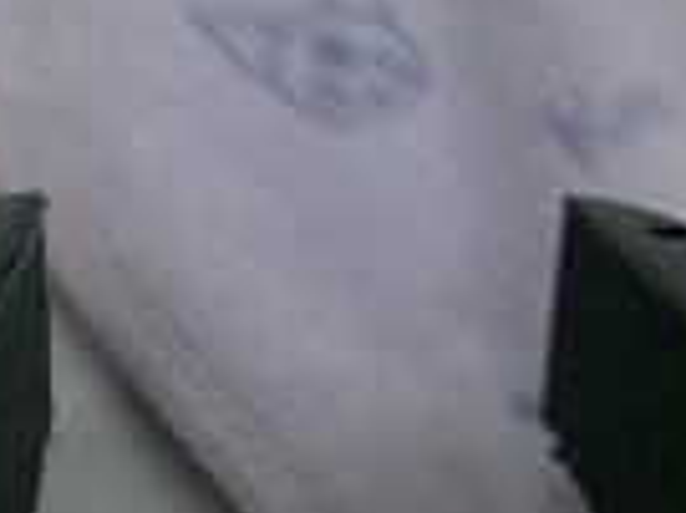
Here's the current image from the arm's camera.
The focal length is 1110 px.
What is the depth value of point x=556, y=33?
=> 160 millimetres
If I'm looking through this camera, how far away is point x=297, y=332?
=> 103 millimetres
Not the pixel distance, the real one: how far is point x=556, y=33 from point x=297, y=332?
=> 76 millimetres
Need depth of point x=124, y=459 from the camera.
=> 108 millimetres
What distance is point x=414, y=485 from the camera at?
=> 98 millimetres
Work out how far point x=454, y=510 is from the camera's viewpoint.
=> 98 millimetres
